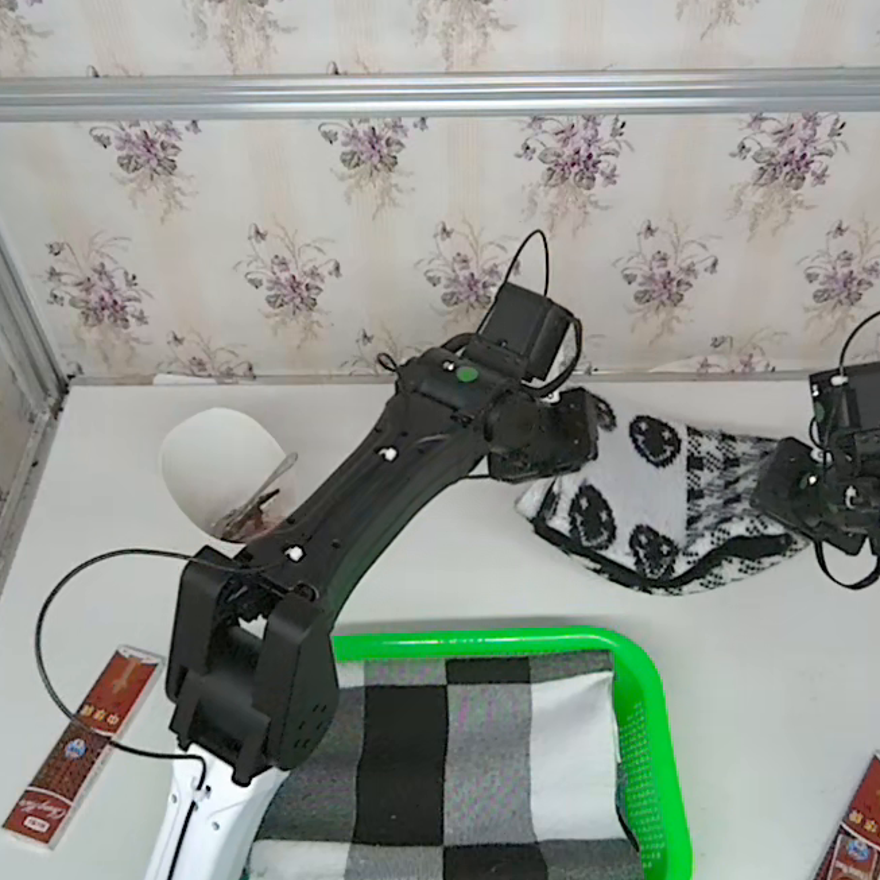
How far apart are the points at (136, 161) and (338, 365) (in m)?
0.339
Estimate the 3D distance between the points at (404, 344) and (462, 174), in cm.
25.0
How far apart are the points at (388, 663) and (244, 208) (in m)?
0.537
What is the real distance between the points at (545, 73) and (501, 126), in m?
0.072
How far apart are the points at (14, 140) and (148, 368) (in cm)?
32.1
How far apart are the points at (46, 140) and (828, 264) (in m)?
0.876
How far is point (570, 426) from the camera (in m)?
0.845
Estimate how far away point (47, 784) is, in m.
0.889
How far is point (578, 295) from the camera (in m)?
1.190
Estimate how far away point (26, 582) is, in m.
1.057
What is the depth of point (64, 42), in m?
0.944
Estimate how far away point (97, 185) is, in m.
1.056
